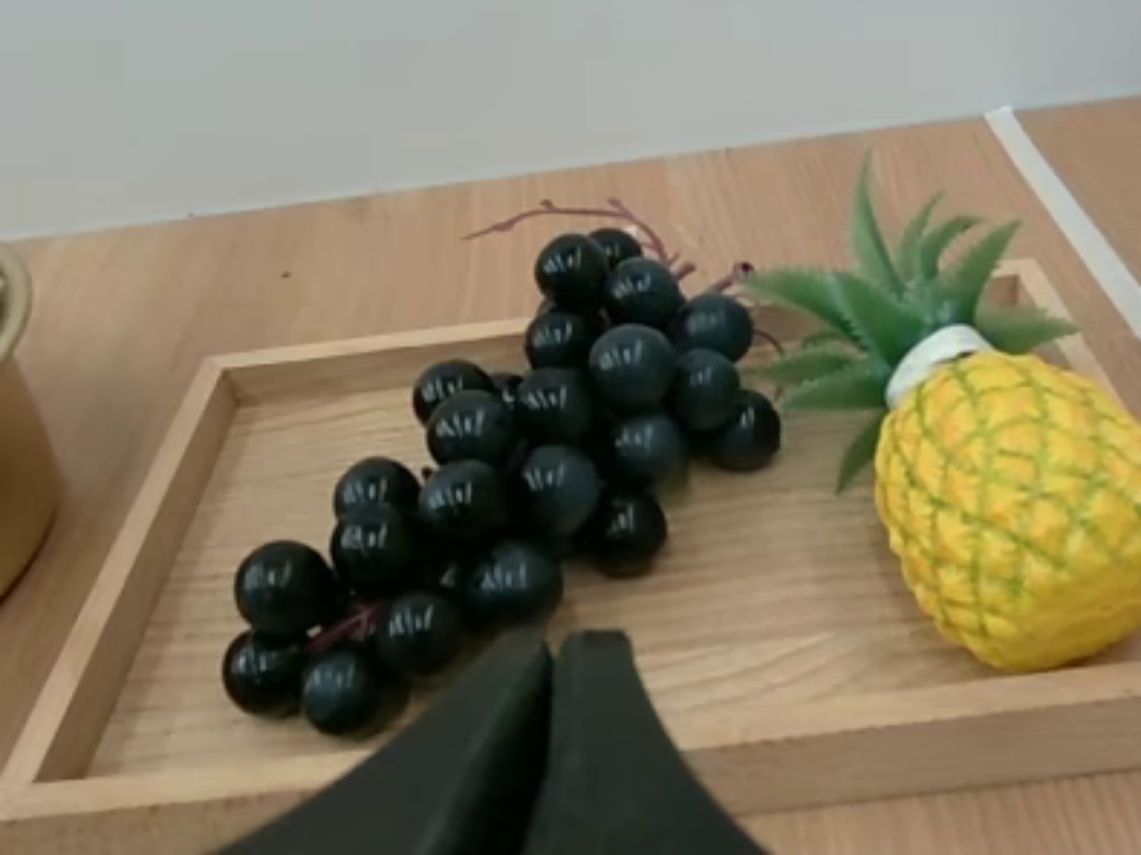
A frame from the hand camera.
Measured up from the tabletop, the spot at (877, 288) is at 0.063 metres.
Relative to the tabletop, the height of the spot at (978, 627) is 0.030 metres.
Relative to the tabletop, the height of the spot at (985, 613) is 0.035 metres.
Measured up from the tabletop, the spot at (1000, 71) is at 0.018 metres.
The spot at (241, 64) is 0.065 metres above the tabletop.
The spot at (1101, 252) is 0.000 metres above the tabletop.
